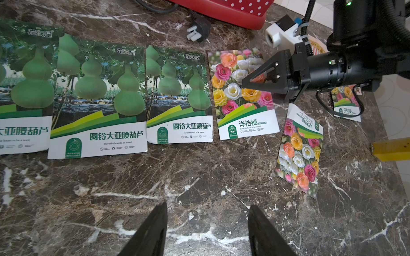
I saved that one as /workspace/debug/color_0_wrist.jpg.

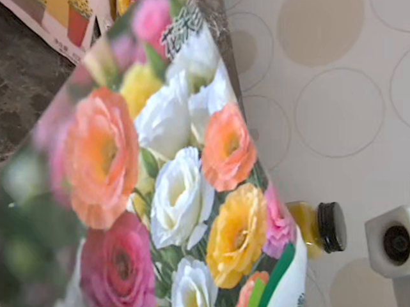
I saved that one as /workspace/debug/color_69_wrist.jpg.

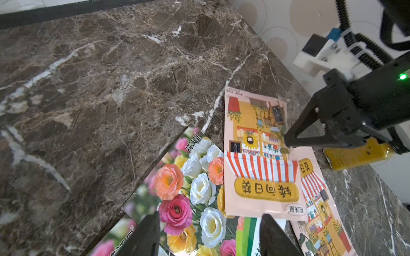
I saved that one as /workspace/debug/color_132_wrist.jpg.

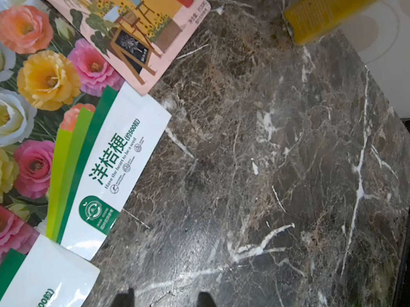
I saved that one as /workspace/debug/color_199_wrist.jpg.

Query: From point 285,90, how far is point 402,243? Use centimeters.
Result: 26.3 centimetres.
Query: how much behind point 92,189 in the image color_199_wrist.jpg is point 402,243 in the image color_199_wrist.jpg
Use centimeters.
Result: 23.0 centimetres.
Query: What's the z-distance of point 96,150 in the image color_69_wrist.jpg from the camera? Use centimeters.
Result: 10.5 centimetres.
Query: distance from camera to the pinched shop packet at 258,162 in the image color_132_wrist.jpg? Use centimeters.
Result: 25.3 centimetres.
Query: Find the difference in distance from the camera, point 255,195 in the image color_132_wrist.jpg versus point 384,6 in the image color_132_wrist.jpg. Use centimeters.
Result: 7.5 centimetres.
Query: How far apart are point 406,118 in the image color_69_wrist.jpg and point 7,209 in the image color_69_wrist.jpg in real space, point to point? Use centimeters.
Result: 53.7 centimetres.
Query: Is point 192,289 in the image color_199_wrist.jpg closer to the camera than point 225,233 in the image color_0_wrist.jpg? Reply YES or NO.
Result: YES.
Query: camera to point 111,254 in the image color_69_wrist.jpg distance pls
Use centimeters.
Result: 10.7 centimetres.
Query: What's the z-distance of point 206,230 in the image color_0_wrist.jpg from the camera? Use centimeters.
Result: 23.1 centimetres.
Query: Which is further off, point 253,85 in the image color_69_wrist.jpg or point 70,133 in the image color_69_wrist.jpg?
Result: Point 253,85 in the image color_69_wrist.jpg.
